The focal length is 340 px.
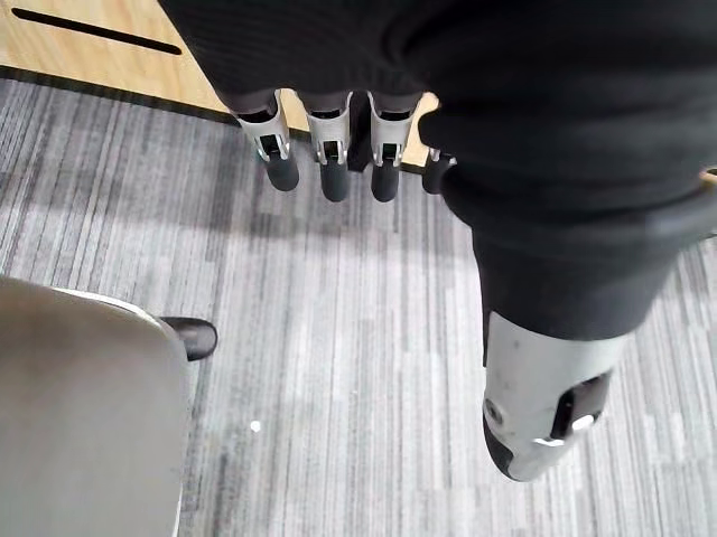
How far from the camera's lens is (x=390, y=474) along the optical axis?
0.609 m

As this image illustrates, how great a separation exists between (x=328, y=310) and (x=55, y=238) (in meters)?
0.444

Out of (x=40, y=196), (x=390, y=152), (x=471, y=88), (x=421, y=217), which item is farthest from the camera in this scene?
(x=421, y=217)

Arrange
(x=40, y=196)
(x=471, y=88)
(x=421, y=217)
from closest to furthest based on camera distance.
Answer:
1. (x=471, y=88)
2. (x=40, y=196)
3. (x=421, y=217)

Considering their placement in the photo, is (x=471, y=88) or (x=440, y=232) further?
(x=440, y=232)

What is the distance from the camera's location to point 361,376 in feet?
2.067

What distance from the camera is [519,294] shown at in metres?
0.071

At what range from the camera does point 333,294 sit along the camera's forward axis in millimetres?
647

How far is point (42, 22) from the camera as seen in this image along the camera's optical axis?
42.3 centimetres

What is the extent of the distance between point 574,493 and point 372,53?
3.046ft

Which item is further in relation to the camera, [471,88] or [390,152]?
[390,152]

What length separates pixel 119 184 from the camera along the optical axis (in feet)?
1.874

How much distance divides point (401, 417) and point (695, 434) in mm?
804

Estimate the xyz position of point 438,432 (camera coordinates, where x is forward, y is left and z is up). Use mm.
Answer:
(653, -136, -296)

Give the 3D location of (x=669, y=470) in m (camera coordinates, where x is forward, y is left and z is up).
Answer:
(0.803, -0.721, -0.458)

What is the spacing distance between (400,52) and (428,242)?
2.273 ft

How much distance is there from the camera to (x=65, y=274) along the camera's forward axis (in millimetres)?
519

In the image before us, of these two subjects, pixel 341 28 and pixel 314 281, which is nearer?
pixel 341 28

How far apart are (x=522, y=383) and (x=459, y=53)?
0.071m

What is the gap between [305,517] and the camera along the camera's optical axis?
555mm

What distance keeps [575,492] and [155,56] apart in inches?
43.17

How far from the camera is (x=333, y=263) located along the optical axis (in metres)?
0.660

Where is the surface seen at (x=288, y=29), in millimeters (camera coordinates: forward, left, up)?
(67, 16, 49)
